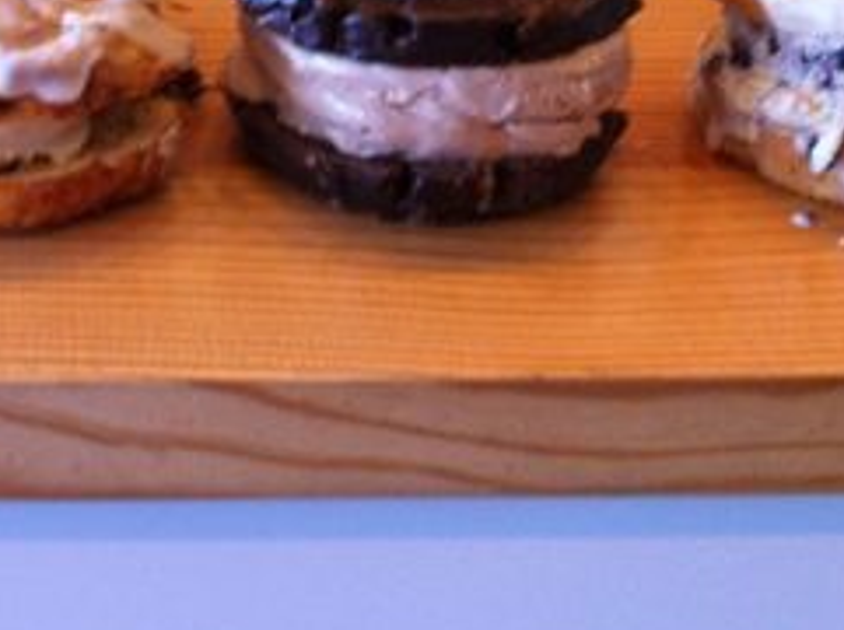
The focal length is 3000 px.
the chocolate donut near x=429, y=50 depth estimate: 582 mm.
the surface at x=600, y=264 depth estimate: 587 mm.
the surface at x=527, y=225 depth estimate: 600 mm.
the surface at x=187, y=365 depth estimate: 550 mm.
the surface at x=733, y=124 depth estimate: 620 mm.
